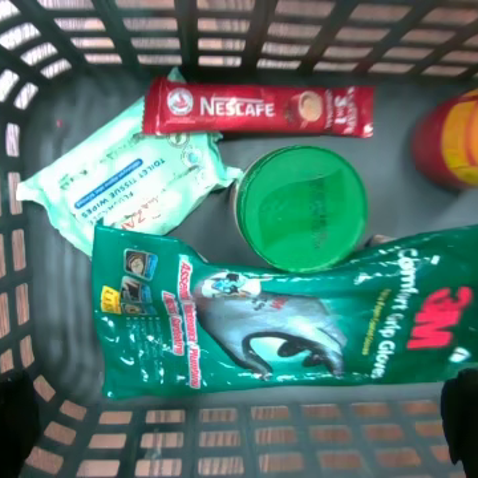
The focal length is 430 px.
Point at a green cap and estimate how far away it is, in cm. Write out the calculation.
Location: (300, 193)
Opposite edges: (237, 209), (367, 209)
Span in the image = 367 − 237 = 130 px
True span ≈ 6.6 cm
Distance from the camera = focal length × true span / span in the image = 430 × 6.6 / 130 = 21.8 cm
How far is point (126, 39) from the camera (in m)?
0.23
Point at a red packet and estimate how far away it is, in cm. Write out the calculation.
Location: (187, 106)
Opposite edges: (258, 86), (258, 131)
Span in the image = 131 − 86 = 45 px
True span ≈ 2.7 cm
Distance from the camera = focal length × true span / span in the image = 430 × 2.7 / 45 = 25.8 cm
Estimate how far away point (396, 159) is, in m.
0.30
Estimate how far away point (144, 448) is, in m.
0.26
